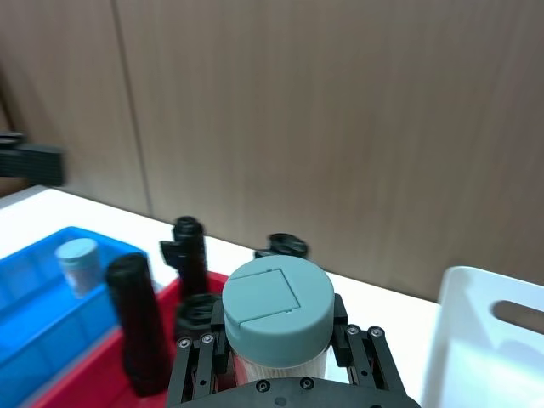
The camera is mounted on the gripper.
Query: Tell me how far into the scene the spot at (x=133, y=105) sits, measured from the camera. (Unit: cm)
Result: 60.9 centimetres
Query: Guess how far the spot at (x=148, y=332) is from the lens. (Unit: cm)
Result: 32.8 centimetres
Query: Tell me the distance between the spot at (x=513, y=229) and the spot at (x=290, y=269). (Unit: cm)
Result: 40.0 centimetres
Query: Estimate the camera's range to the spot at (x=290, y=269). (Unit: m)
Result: 0.144 metres
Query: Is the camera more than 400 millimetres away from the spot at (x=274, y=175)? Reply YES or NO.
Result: YES
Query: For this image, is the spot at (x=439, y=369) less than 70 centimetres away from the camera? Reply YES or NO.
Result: YES
